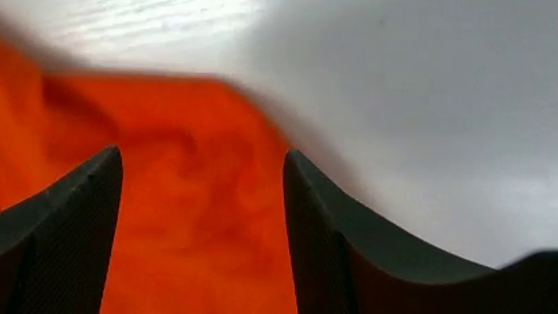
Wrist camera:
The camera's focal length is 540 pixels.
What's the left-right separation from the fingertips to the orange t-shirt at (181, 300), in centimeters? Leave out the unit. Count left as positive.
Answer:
1.4
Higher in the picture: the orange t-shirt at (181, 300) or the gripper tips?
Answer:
the gripper tips
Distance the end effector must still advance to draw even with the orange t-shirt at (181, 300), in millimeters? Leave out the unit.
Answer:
10
